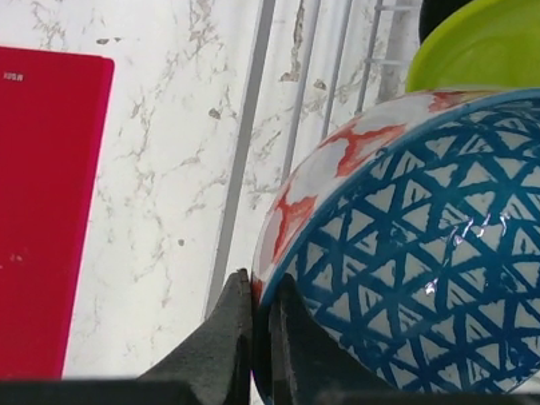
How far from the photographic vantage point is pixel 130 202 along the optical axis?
401 mm

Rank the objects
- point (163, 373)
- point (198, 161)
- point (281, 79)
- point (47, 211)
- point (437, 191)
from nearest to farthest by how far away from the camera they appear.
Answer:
point (163, 373)
point (437, 191)
point (281, 79)
point (198, 161)
point (47, 211)

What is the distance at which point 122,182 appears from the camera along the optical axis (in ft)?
1.33

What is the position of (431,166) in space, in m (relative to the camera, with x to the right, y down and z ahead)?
(0.053, -0.012, 0.172)

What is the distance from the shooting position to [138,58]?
40.4cm

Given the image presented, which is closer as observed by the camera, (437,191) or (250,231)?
(437,191)

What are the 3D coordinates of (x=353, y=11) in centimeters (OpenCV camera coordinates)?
(5.1, -11.7, 32.5)

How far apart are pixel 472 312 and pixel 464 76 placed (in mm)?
87

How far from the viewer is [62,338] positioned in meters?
0.43

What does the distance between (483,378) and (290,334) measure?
0.11m

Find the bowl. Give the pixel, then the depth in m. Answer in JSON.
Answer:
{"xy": [464, 247], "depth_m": 0.184}

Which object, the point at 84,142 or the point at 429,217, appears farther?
the point at 84,142

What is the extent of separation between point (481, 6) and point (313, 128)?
0.558 ft

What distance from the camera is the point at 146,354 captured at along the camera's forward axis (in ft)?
1.27

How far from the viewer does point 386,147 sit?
0.379 ft

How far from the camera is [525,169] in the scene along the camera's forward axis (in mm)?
167

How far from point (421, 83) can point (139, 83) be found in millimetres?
254

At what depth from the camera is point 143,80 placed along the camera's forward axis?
401 millimetres
